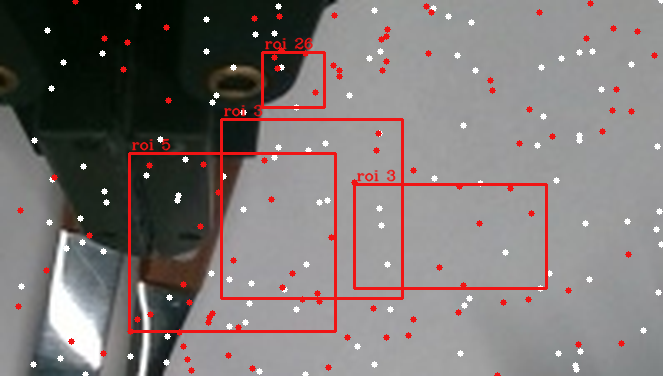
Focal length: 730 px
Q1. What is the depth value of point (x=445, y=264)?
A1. Maybe 16.6 centimetres.

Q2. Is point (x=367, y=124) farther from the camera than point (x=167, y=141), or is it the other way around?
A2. Looks like point (x=367, y=124).

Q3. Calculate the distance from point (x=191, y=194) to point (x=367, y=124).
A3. roughly 6.8 centimetres

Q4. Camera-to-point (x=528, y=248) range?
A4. It's about 17.0 centimetres away.

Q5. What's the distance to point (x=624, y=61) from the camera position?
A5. Depth: 15.7 centimetres.

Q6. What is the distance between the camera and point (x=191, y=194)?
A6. That's 8.5 centimetres.

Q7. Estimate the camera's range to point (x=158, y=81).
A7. Roughly 7.4 centimetres from the viewpoint.

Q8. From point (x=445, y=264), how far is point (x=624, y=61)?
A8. roughly 5.4 centimetres

